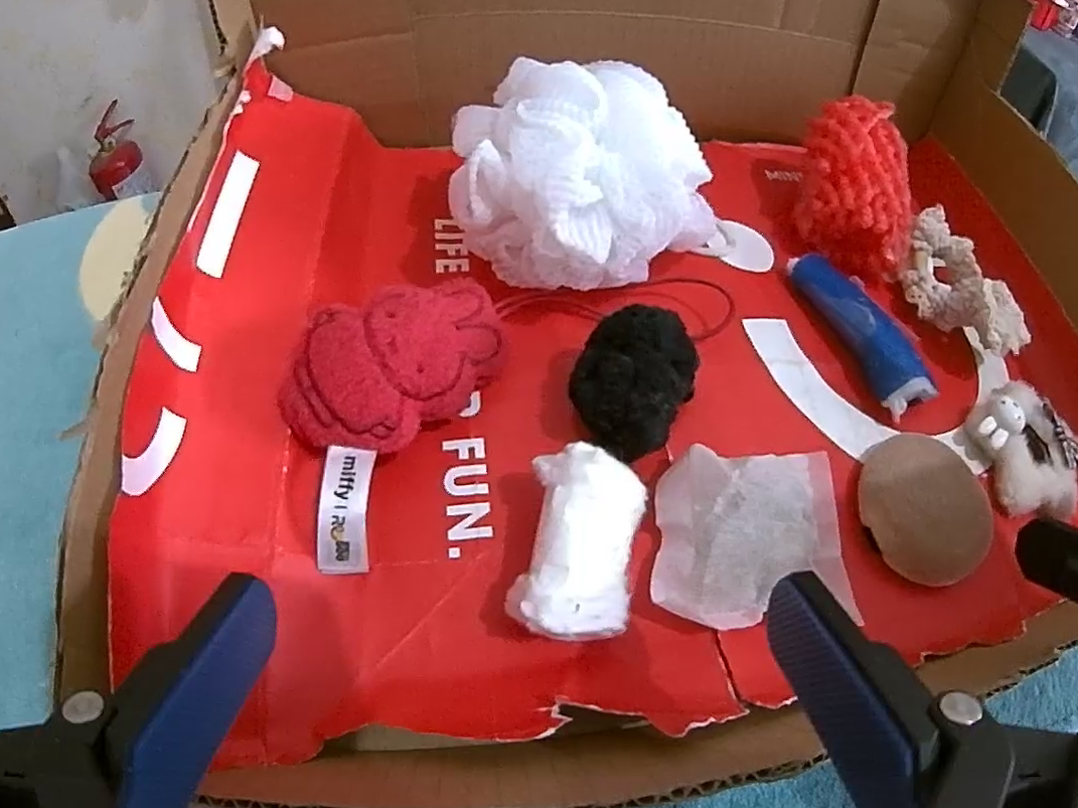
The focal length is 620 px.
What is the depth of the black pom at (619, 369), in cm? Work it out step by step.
Real size ≈ 3.2 cm
Edge pixels: (583, 350), (681, 404)
Size in pixels = √((681 − 583)² + (404 − 350)²) = 112 px
Depth = focal length × real size ÷ size in pixels = 620 × 3.2 ÷ 112 = 17.7 cm
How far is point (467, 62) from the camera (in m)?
0.240
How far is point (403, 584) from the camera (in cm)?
16.3
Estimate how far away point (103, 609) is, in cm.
10.3
